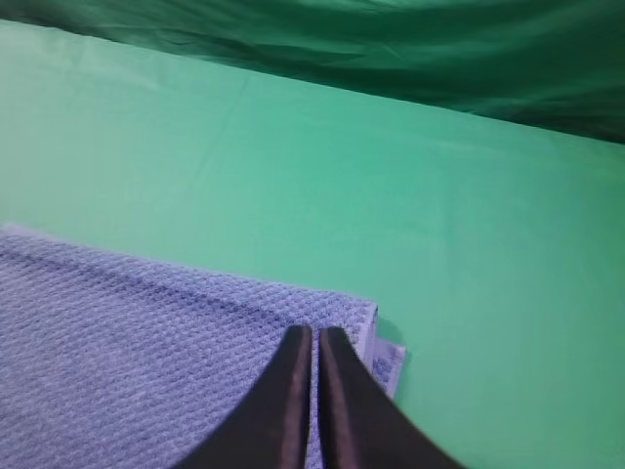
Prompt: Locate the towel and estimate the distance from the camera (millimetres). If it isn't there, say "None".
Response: x=215, y=332, 394 millimetres

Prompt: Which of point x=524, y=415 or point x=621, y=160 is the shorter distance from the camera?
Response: Point x=524, y=415

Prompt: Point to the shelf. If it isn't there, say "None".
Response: None

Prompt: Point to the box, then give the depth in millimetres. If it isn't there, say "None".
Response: None

